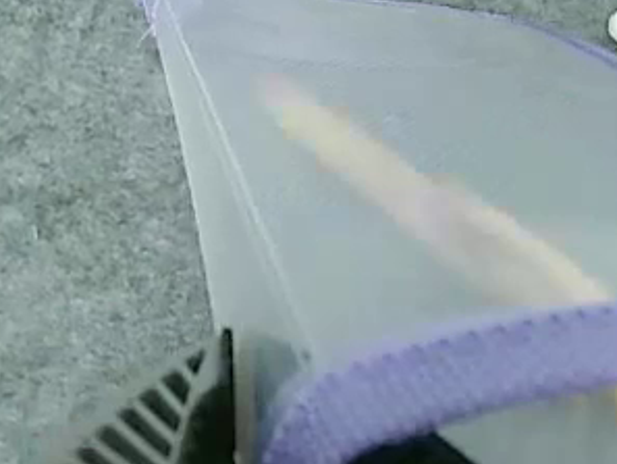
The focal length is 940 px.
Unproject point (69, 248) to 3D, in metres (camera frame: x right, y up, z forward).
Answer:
(-0.068, -0.005, 0.269)

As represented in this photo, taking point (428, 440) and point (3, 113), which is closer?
point (428, 440)

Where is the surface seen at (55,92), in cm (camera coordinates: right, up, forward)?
(-7.4, 4.1, 27.3)

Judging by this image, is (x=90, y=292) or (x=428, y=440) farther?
(x=90, y=292)

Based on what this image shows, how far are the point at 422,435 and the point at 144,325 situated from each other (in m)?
0.173

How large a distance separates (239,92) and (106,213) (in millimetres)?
70

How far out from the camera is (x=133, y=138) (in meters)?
0.276

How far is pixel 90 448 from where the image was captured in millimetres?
105

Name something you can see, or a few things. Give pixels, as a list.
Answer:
- translucent purple pouch [483, 229]

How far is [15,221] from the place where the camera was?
10.49 inches

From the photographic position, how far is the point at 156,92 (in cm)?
27.9

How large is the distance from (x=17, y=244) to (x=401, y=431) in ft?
0.624

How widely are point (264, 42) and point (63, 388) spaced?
11.1 cm

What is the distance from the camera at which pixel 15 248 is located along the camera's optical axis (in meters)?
0.266

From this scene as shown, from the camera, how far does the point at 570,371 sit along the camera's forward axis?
0.100 m

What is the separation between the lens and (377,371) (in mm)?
102

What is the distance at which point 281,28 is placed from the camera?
10.35 inches
